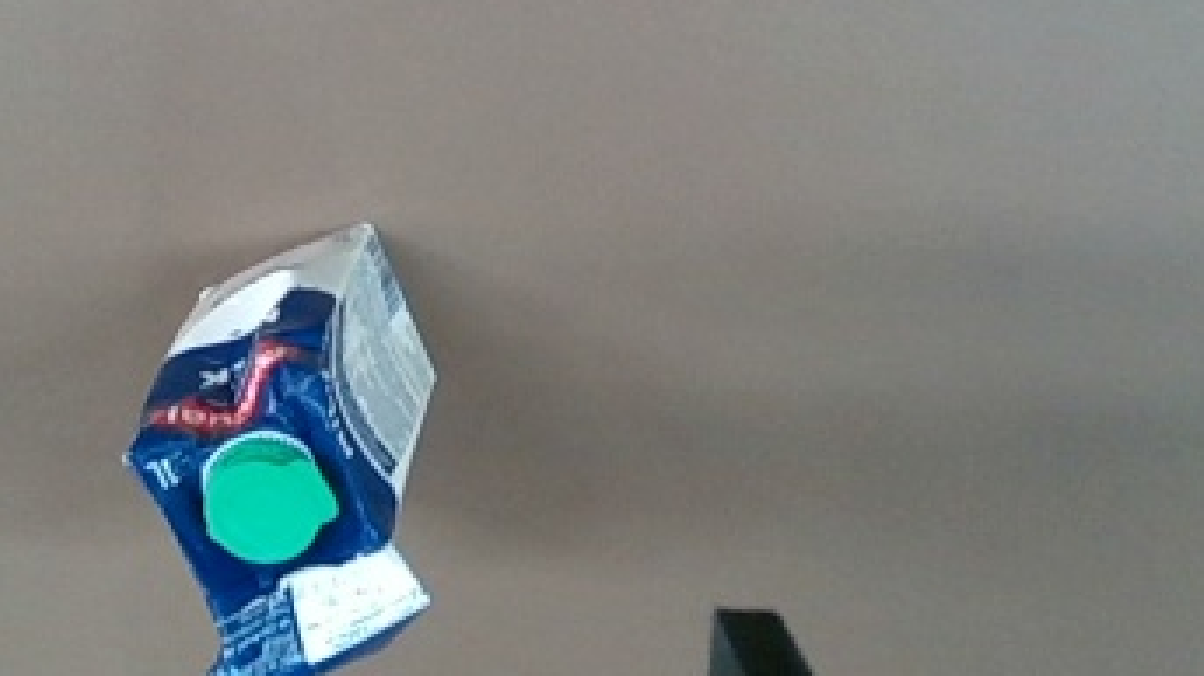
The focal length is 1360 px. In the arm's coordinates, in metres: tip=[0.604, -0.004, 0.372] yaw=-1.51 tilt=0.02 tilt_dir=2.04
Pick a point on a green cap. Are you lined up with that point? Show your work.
Green cap: pixel (271, 495)
Where the gripper would land: (391, 186)
Gap right in the image ~ -0.027 m
Gap up in the image ~ -0.050 m
Image right, in the arm's axes = (cos(yaw), sin(yaw)) = (cos(-1.51), sin(-1.51)) = (0.061, -0.998)
Image up, in the arm's axes = (-sin(yaw), cos(yaw)) = (0.998, 0.061)
Move = gap right * image right + gap up * image up = -0.027 * (0.061, -0.998) + (-0.050) * (0.998, 0.061) = (-0.052, 0.024) m
Target = tip + move = (0.604, -0.004) + (-0.052, 0.024) = (0.552, 0.020) m
Distance to move = sqrt((-0.052)**2 + 0.024**2) = 0.057 m
Lined up (within 0.02 m)? 0.057 >= 0.02, so no
